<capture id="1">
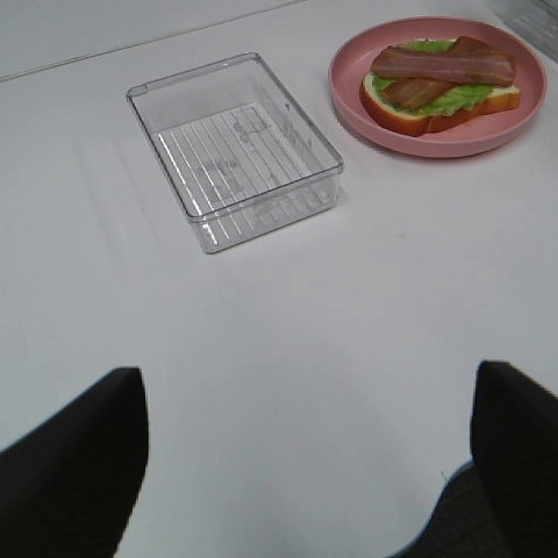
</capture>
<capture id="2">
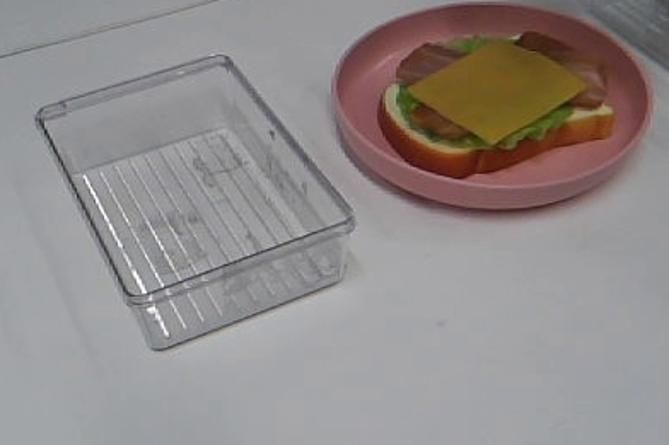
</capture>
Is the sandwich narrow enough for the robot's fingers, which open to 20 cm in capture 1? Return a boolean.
true
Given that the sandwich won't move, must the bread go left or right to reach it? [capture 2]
left
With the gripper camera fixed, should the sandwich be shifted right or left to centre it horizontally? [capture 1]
left
